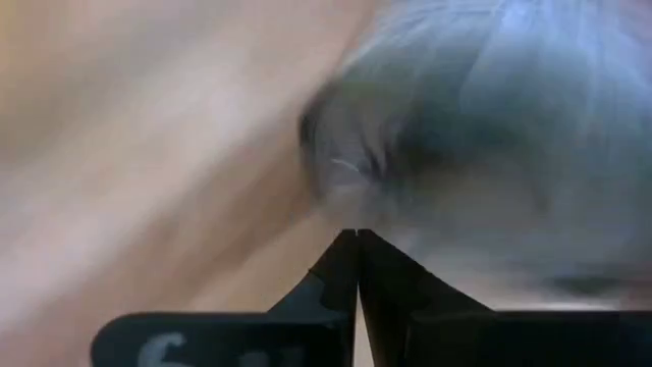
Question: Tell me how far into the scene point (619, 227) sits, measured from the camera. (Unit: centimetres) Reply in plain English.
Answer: The distance between the lens and point (619, 227) is 13.8 centimetres.

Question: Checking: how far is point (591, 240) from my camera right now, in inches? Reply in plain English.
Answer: From the viewpoint of this photo, point (591, 240) is 5.4 inches away.

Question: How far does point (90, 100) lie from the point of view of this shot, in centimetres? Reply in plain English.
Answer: The range from the camera to point (90, 100) is 10.0 centimetres.

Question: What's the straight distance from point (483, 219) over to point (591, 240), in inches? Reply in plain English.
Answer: The 3D distance between point (483, 219) and point (591, 240) comes to 2.0 inches.

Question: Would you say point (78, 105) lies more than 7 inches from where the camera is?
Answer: No.

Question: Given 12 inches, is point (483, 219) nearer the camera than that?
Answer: Yes.

